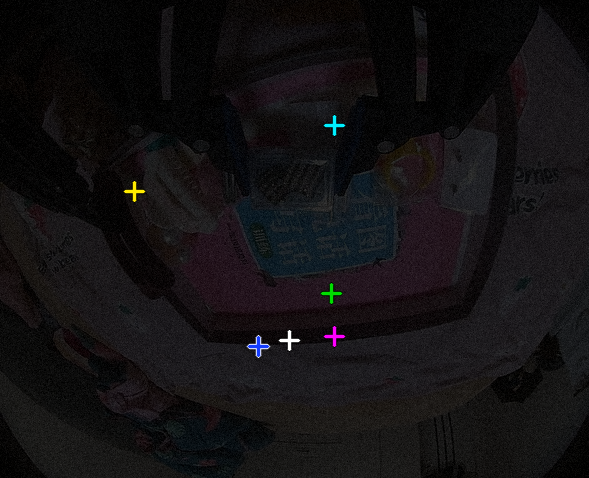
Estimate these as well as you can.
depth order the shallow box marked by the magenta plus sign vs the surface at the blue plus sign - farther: the surface at the blue plus sign
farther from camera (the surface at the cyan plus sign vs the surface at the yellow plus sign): the surface at the yellow plus sign
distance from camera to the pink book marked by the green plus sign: 22.0 centimetres
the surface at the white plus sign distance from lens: 22.5 centimetres
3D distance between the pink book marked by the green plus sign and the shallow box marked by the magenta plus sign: 4.5 centimetres
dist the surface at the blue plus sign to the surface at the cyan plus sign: 28.4 centimetres
